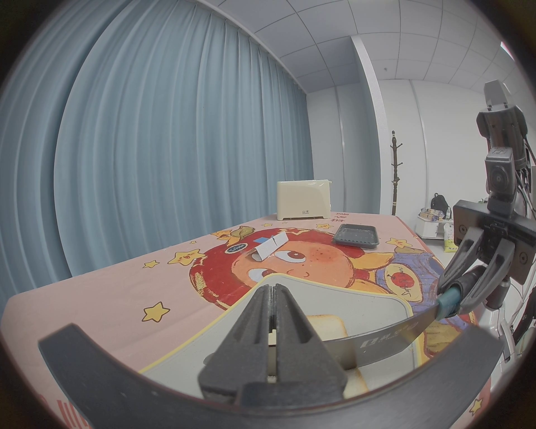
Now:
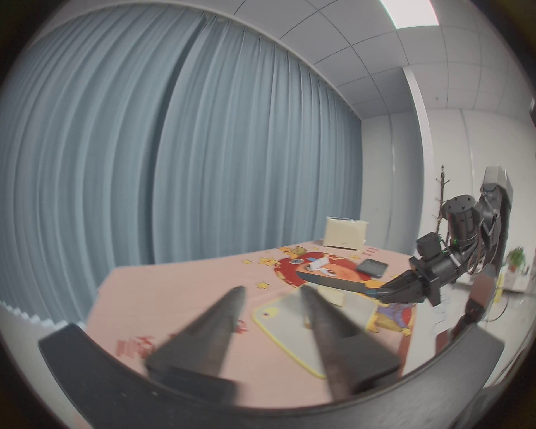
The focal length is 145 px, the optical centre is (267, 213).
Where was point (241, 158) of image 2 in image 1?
[163, 130]
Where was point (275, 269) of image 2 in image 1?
[195, 270]
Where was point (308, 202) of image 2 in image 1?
[255, 179]
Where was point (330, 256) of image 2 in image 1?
[289, 231]
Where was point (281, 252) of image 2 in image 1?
[214, 239]
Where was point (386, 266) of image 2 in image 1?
[372, 229]
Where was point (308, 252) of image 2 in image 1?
[257, 232]
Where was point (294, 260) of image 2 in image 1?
[232, 247]
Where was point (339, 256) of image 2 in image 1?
[302, 228]
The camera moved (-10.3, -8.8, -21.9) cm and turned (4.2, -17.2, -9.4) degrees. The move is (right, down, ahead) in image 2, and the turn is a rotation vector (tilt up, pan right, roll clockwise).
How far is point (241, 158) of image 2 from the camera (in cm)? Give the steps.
Same point in image 1: (163, 130)
Lens distortion: too large to triangulate
Estimated depth ≈ 107.1 cm
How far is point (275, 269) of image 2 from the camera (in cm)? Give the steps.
Same point in image 1: (195, 270)
Lens distortion: too large to triangulate
Estimated depth ≈ 48.3 cm
